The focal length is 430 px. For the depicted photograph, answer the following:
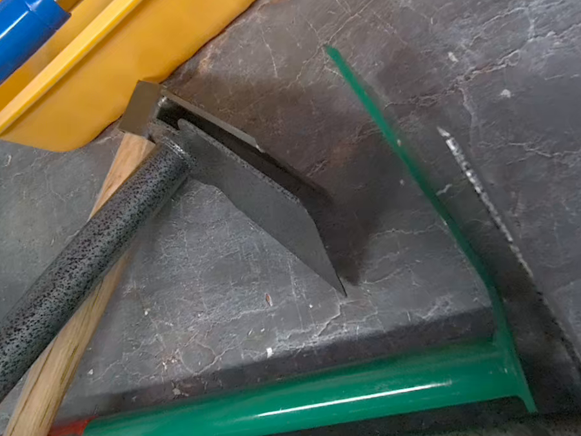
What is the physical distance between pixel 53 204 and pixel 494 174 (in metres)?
0.30

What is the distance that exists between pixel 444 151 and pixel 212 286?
0.14m

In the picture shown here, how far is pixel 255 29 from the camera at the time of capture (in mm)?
261

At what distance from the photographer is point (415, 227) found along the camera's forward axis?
20.0 cm

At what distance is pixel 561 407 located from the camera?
16.4 centimetres

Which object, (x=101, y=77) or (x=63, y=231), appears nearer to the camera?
(x=101, y=77)

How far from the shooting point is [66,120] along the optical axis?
26.7 centimetres

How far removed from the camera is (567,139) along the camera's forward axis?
178 millimetres

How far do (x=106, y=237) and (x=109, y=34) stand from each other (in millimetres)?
97

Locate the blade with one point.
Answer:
[269, 209]

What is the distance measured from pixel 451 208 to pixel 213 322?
138 mm

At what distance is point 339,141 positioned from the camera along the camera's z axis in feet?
0.74

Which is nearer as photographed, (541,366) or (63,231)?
(541,366)

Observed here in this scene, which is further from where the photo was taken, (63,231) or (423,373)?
(63,231)

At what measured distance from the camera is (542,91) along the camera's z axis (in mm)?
185

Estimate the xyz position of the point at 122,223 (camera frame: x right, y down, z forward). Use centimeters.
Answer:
(-8.2, 0.2, 21.4)

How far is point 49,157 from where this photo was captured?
33.5 cm

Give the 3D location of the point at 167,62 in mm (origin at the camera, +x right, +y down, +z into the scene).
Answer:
(-74, -87, 262)
